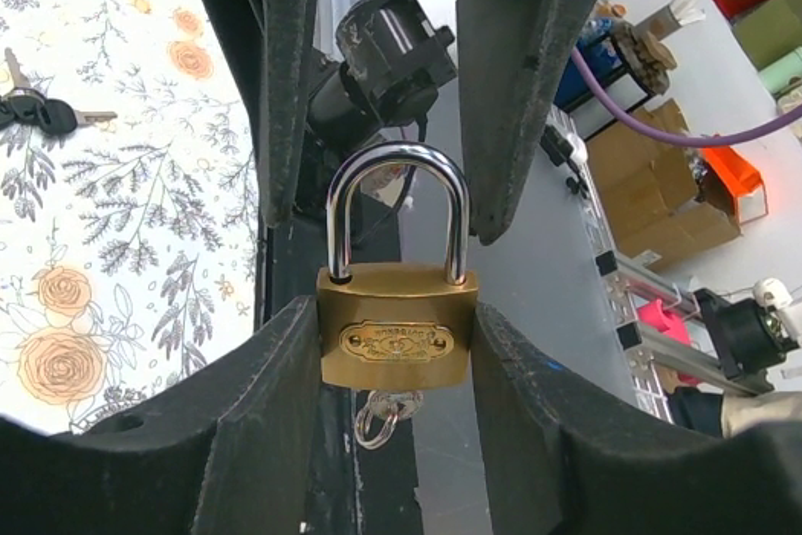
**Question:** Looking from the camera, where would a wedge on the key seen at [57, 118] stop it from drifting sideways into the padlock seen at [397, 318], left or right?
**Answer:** Right.

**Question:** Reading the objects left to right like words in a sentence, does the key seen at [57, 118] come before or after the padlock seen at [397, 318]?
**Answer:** Before.

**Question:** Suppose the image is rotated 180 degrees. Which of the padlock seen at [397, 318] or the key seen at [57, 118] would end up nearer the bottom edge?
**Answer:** The key.

